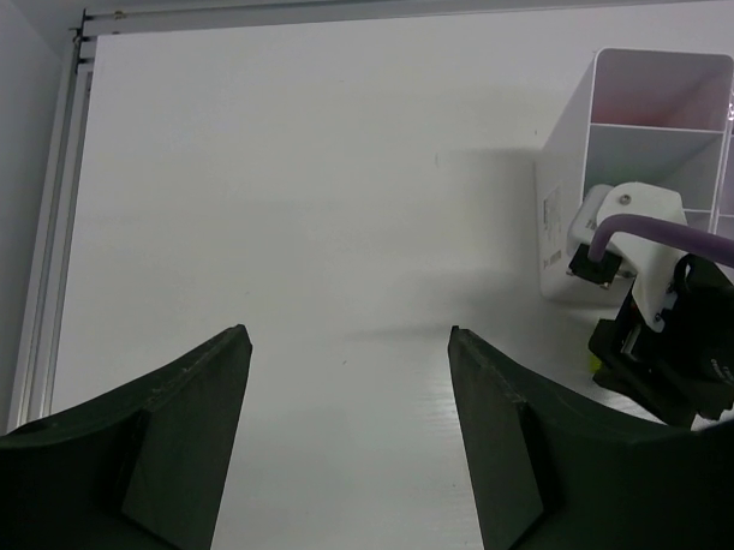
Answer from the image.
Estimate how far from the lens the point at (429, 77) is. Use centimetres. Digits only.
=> 47.7
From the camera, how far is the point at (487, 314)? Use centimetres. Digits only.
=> 40.0
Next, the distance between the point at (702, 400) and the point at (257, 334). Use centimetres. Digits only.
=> 31.4
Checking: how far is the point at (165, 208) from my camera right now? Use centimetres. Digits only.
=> 43.4
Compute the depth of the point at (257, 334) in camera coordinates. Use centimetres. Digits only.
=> 39.6
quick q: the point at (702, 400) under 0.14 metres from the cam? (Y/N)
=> N
